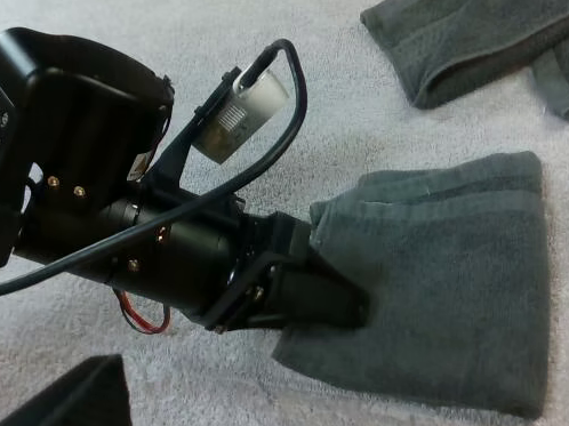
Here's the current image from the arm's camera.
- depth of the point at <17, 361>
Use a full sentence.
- The point at <17, 361> appears at a camera distance of 51.9 cm.
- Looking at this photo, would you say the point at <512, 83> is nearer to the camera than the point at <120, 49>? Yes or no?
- Yes.
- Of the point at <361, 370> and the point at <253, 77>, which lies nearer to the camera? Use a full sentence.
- Checking the point at <361, 370> against the point at <253, 77>, the one with less depth is the point at <253, 77>.
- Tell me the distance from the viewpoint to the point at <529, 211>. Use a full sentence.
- Along the camera's viewing axis, the point at <529, 211> is 42.5 cm out.
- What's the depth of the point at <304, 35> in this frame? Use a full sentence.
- The camera is separated from the point at <304, 35> by 56.9 cm.
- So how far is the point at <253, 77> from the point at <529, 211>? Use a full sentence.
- As the crow flies, the point at <253, 77> to the point at <529, 211> is 19.6 cm.
